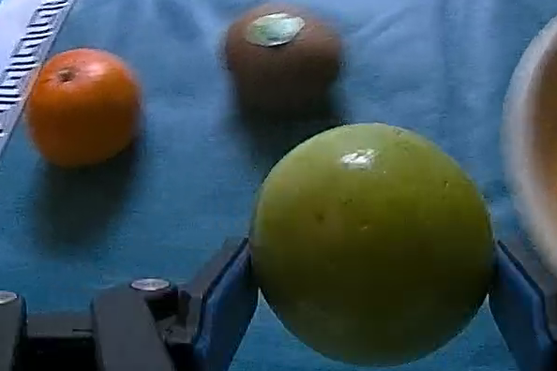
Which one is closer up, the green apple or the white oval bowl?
the green apple
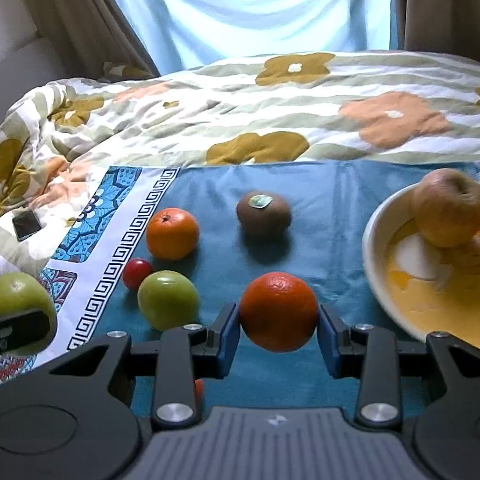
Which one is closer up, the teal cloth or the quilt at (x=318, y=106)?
the teal cloth
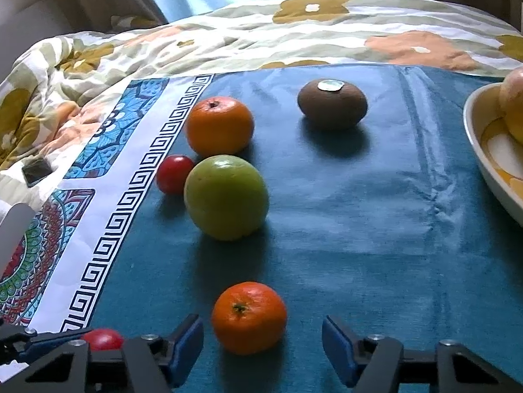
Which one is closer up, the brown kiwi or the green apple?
the green apple
